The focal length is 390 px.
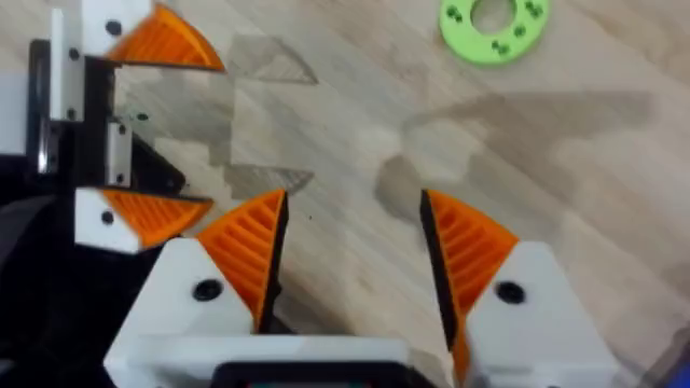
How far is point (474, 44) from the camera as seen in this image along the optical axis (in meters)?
0.35

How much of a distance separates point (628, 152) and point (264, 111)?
0.36 metres

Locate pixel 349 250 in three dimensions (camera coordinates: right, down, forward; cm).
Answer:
(0.0, 6.9, 43.7)

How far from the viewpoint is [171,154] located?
475mm

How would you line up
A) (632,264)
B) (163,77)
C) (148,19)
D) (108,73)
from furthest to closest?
(163,77) > (632,264) > (108,73) > (148,19)

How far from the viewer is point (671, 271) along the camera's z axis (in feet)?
1.18

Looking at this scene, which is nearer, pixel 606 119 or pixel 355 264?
pixel 606 119

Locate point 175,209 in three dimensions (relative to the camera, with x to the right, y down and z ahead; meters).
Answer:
(-0.120, 0.015, 0.270)

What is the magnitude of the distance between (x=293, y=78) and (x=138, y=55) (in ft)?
0.58

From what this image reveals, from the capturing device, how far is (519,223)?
387mm

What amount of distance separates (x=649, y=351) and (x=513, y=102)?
271 millimetres

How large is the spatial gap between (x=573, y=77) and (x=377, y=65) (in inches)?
7.05

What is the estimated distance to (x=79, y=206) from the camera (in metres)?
0.27

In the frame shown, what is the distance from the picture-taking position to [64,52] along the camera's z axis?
0.828ft

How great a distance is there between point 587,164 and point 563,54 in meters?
0.10

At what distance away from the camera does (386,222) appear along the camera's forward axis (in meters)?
0.42

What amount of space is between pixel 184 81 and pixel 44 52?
7.96 inches

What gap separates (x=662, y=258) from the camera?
0.36m

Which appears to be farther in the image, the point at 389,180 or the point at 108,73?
the point at 389,180

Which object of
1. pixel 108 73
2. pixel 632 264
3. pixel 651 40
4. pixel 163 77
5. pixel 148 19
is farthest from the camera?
pixel 163 77

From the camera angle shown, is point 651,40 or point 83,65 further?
point 651,40

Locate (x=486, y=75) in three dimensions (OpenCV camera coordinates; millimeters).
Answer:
(129, -106, 372)

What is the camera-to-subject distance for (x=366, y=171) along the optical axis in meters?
0.42
